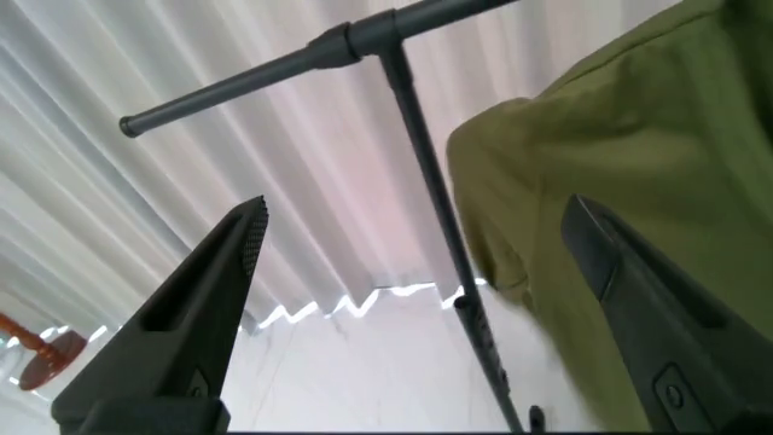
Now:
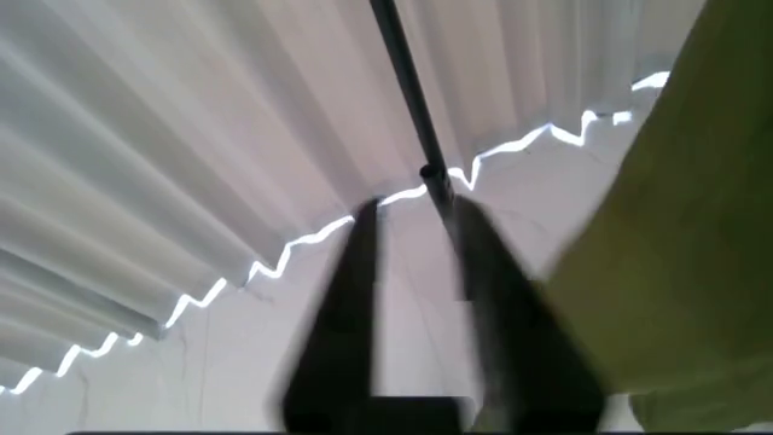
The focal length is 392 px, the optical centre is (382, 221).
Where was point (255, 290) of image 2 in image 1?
[337, 321]
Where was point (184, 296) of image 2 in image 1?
[280, 307]
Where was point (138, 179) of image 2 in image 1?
[272, 206]
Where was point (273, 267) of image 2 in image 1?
[358, 305]
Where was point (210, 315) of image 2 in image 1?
[295, 331]
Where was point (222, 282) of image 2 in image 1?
[314, 305]
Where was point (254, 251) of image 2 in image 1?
[345, 286]
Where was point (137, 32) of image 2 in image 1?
[300, 102]
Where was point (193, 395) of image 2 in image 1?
[260, 393]
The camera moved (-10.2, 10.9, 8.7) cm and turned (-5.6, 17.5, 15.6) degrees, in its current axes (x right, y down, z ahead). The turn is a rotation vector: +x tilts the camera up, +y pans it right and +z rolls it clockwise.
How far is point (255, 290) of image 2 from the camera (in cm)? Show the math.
Match in image 1: (337, 321)
Lens distortion: small
With the camera's turn undone = (337, 321) rotated by (5.6, -17.5, -15.6) degrees = (237, 313)
Parallax in y = 313 - 290 = 23 px
Pixels from centre = 313 - 221 = 92 px
Depth = (focal length * move down - pixels from centre * move ahead) / parallax = (392 * 10.9 - 92 * 8.7) / 23 = (4272.8 - 800.4) / 23 = 3472.4 / 23 = 151.0 cm
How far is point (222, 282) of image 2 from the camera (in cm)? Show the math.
Match in image 1: (314, 305)
Lens distortion: small
With the camera's turn undone = (314, 305) rotated by (5.6, -17.5, -15.6) degrees = (207, 305)
Parallax in y = 305 - 282 = 23 px
Pixels from centre = 305 - 221 = 84 px
Depth = (focal length * move down - pixels from centre * move ahead) / parallax = (392 * 10.9 - 84 * 8.7) / 23 = (4272.8 - 730.8) / 23 = 3542 / 23 = 154.0 cm
